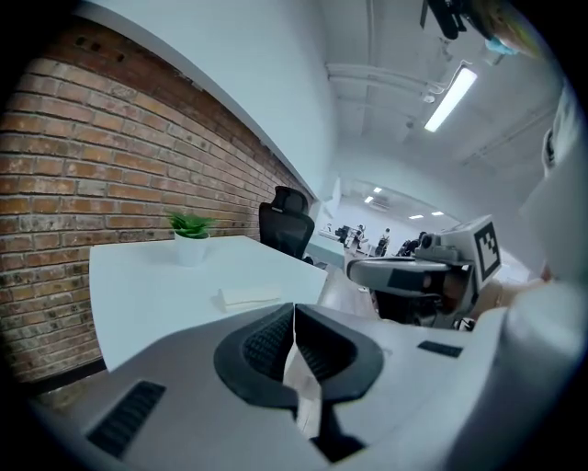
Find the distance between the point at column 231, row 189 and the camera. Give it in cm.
About 85.8 centimetres.
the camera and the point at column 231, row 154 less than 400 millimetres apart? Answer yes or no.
No.
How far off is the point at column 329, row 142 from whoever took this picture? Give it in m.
Around 2.115 metres.
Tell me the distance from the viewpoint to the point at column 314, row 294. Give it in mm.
Roughly 467 millimetres.
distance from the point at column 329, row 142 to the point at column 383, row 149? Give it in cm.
140.5 centimetres
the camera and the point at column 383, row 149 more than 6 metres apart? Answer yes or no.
No.
